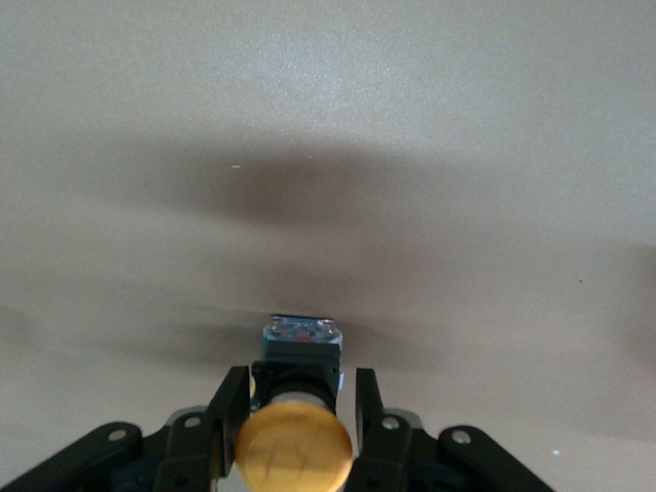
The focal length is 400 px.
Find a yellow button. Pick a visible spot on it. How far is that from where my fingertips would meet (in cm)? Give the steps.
Where the fingertips would meet: pixel (304, 392), depth ≈ 16.4 cm
Yellow button: pixel (292, 448), depth ≈ 12.1 cm
Ahead = object depth - fingertip depth = 12.1 - 16.4 = -4.3 cm
Right of the fingertips ≈ -0.1 cm
Down from the fingertips ≈ 0.2 cm
Straight-line distance = √(ahead² + right² + down²) = √((-4.3)² + (-0.1)² + 0.2²) = 4.3 cm
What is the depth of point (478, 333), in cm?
20.2
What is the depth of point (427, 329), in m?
0.20
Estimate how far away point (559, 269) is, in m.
0.19
